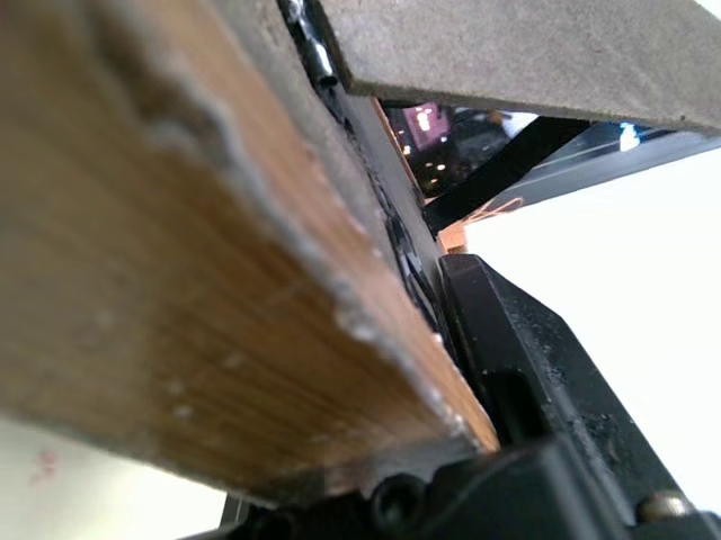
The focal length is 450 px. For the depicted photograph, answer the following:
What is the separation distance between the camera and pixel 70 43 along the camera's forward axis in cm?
2.8

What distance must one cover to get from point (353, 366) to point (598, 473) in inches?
1.75

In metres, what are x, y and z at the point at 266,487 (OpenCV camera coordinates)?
(-0.012, 0.029, 0.059)

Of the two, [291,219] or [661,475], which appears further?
[661,475]

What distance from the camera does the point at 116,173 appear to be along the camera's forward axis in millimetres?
34

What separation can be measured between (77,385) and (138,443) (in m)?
0.01

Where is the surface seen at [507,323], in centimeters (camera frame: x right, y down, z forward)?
(2.4, 0.8, 6.9)

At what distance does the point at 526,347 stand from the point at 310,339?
0.127ft

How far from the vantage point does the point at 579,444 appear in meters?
0.07

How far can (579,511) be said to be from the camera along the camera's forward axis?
4.9 centimetres

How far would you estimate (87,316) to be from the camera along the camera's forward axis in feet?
0.13

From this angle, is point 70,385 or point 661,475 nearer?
point 70,385

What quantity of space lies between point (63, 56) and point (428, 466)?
0.206 ft

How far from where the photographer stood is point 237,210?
37 mm

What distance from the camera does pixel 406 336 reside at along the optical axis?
0.05 m

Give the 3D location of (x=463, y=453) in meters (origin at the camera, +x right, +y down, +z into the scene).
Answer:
(0.016, 0.027, 0.064)

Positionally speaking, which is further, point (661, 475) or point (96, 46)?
point (661, 475)

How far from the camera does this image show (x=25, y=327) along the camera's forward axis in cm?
3.9

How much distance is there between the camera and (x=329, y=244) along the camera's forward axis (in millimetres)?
44

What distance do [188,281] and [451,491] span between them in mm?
39

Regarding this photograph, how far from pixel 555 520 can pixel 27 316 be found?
0.06 metres
